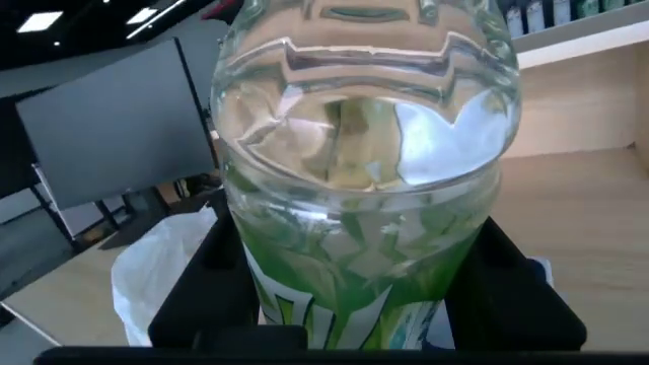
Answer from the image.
d_depth(the surface at <177, 127>, the surface at <598, 43>):
41 centimetres
viewer distance to the surface at <62, 143>:
88 centimetres
camera-to-surface at <550, 141> distance:
46 centimetres
d(the surface at <127, 129>, the surface at <56, 287>):
38 centimetres
camera range to the surface at <580, 47>:
32 centimetres
depth at the surface at <56, 287>:
72 centimetres
estimated depth of the surface at <127, 129>:
78 centimetres
